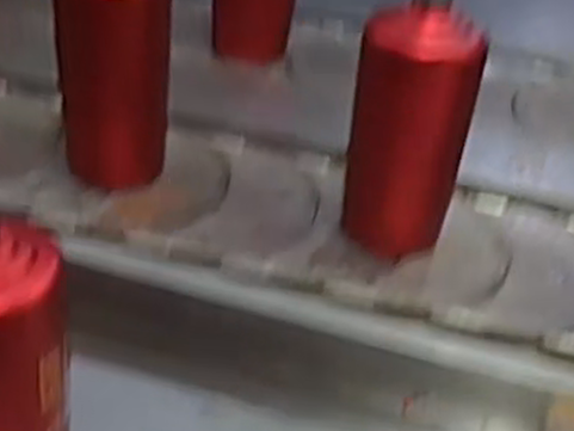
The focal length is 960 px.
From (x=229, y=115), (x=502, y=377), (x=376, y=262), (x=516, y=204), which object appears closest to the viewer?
(x=502, y=377)

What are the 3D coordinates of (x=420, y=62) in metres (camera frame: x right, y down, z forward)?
(0.089, -0.101, 0.645)

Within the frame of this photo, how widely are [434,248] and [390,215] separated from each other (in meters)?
0.052

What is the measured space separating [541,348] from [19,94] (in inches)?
19.99

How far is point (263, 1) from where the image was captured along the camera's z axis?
0.930m

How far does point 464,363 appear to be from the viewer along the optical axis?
2.041 ft

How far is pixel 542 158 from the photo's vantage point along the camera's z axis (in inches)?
32.82

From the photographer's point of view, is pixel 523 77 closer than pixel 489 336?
No

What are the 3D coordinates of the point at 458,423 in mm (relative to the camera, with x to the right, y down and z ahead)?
(111, 134, 614)

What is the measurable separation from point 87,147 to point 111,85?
54 mm

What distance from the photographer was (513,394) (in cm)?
61.6

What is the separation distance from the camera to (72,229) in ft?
2.259

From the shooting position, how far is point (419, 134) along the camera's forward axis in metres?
0.664

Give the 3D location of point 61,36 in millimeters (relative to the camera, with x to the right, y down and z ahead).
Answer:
(-163, -129, 699)

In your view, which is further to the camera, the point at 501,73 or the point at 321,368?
the point at 501,73

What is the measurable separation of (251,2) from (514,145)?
285 millimetres

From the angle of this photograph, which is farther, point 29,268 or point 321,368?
point 321,368

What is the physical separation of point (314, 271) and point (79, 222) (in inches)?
6.89

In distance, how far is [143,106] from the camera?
2.384ft

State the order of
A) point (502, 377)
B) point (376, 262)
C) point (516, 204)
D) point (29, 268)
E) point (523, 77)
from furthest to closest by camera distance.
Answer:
point (523, 77)
point (516, 204)
point (376, 262)
point (502, 377)
point (29, 268)

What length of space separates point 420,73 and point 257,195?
182 millimetres

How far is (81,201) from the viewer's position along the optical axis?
73.4cm

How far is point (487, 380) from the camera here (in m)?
0.617
